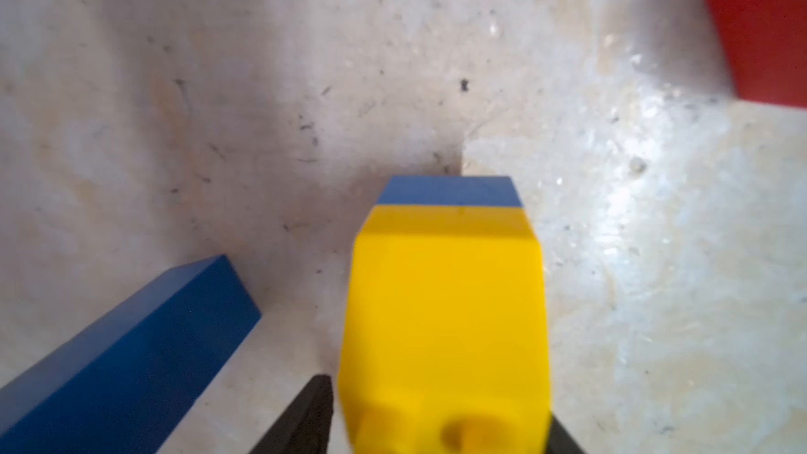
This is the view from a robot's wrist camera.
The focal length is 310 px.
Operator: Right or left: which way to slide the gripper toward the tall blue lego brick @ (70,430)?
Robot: left
